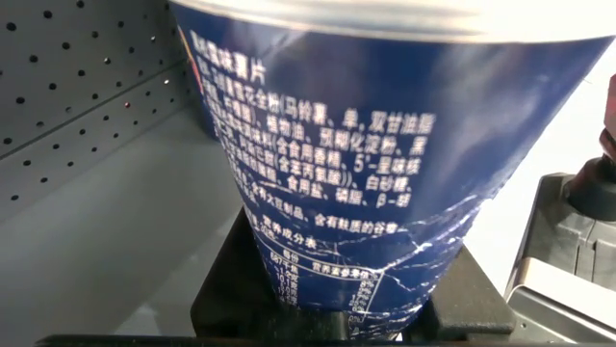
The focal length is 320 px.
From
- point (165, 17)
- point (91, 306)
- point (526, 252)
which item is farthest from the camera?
point (526, 252)

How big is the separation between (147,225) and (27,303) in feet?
0.32

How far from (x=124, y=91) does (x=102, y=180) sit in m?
0.09

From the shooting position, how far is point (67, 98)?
0.27m

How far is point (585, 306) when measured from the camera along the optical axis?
40.1 cm

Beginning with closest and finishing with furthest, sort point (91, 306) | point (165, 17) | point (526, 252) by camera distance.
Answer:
point (91, 306)
point (165, 17)
point (526, 252)

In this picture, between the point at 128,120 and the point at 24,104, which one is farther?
the point at 128,120

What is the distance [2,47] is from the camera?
0.22m

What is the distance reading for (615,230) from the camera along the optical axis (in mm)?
461

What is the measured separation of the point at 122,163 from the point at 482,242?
1.770ft

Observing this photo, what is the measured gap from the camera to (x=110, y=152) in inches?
13.05

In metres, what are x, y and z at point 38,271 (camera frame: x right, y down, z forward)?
(-0.219, 0.077, 0.252)

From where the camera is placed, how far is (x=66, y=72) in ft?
0.85

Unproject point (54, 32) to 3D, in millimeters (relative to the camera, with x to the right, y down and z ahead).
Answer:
(-196, -112, 240)

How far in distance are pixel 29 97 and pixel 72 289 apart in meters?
0.16

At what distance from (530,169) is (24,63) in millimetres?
757

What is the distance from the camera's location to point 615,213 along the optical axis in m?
0.45

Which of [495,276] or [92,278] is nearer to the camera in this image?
[92,278]

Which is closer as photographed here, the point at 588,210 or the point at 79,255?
the point at 79,255

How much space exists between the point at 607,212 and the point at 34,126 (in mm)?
704

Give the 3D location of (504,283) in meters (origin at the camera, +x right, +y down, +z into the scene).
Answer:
(0.295, 0.160, 0.467)

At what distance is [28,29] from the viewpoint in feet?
0.74

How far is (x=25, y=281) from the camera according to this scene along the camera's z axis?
9.68 inches
